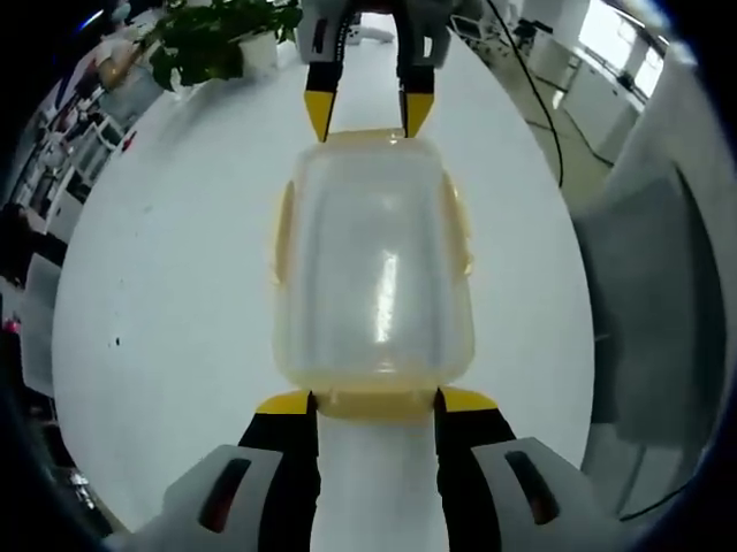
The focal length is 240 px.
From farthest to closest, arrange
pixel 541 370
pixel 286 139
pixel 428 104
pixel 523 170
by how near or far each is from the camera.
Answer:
pixel 286 139 → pixel 523 170 → pixel 541 370 → pixel 428 104

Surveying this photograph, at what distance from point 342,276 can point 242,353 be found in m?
0.115

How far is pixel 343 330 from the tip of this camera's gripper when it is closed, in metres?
0.067

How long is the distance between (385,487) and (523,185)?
1.143ft

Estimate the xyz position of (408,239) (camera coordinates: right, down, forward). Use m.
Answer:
(0.029, -0.033, 0.212)

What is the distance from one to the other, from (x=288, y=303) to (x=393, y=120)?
267mm

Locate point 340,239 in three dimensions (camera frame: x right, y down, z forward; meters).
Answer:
(-0.031, -0.033, 0.213)

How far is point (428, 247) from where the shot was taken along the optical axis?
209mm

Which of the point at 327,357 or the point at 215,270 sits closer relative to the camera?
the point at 327,357

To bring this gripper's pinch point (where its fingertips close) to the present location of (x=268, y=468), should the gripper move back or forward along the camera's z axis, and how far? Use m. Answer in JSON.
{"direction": "back", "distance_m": 0.077}

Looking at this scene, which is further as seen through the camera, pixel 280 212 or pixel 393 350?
pixel 280 212

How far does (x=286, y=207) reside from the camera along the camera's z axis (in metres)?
0.230

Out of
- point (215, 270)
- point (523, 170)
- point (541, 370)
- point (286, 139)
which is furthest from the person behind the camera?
point (286, 139)

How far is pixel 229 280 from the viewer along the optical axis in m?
0.211

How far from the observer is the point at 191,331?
0.636ft

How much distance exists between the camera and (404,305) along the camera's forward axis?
0.621ft

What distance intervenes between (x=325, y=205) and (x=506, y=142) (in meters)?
0.266

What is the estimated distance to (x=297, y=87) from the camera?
1.078 feet

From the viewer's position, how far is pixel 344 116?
0.286 metres

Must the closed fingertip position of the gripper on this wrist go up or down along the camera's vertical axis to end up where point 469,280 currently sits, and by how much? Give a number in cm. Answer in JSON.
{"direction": "up", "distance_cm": 4.8}

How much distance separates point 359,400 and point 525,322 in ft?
0.554

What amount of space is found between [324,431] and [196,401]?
0.136m

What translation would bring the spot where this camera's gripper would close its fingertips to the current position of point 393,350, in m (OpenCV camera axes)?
(0.016, 0.004, 0.052)

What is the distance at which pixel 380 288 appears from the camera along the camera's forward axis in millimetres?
196

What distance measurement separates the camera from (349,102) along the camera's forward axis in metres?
0.299

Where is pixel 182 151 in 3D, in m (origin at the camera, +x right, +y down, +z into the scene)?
(-0.348, -0.228, 0.294)
